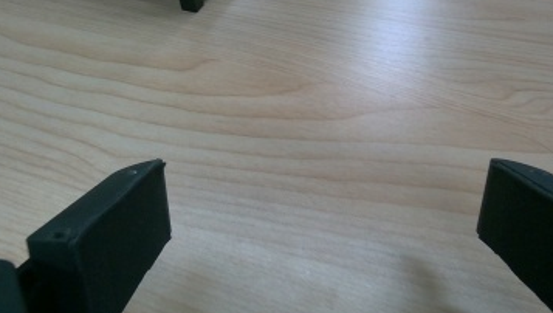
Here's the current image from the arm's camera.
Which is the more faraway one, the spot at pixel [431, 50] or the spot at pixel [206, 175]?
the spot at pixel [431, 50]
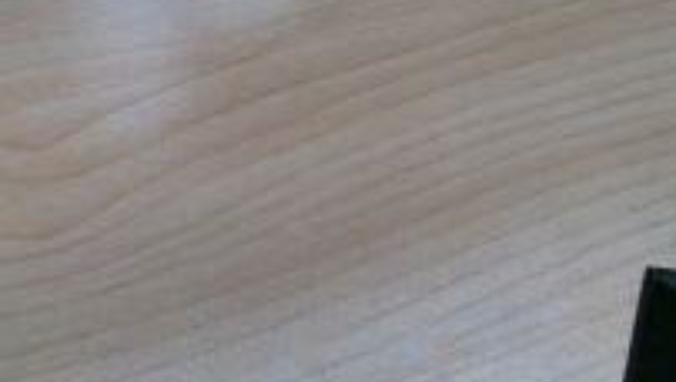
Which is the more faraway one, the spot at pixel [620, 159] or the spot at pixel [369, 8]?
the spot at pixel [369, 8]
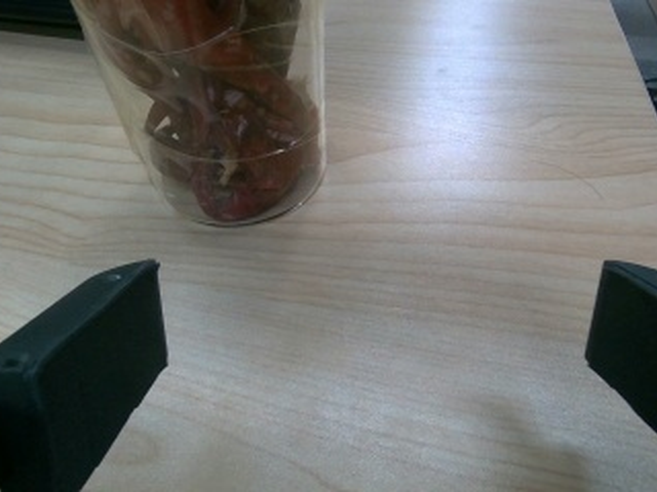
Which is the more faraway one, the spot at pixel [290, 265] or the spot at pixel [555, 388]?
the spot at pixel [290, 265]
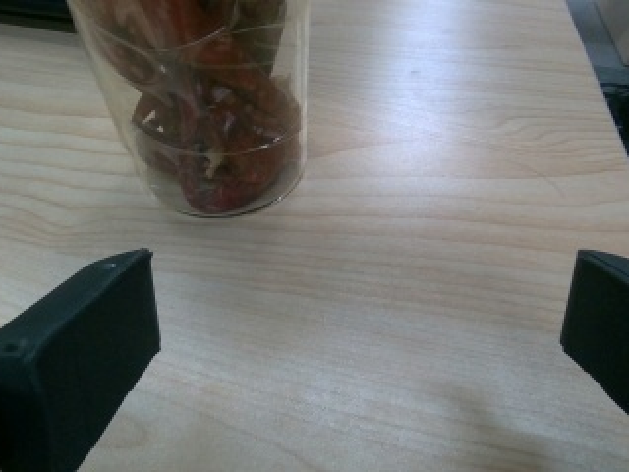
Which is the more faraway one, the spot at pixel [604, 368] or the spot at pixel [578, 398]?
the spot at pixel [578, 398]
